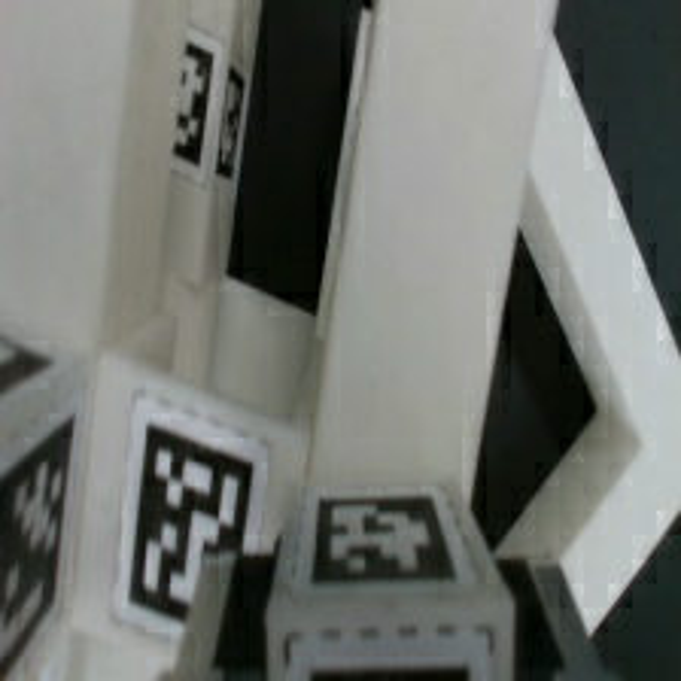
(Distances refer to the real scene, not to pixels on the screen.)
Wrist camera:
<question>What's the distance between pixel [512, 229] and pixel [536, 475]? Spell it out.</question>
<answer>one hundred twenty-four millimetres</answer>
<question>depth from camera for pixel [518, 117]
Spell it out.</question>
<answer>eighty-five millimetres</answer>
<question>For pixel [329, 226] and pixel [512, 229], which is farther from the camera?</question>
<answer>pixel [329, 226]</answer>
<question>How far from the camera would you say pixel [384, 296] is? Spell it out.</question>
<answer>eighty-seven millimetres</answer>
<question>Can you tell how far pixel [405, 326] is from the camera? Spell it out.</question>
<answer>eighty-seven millimetres</answer>
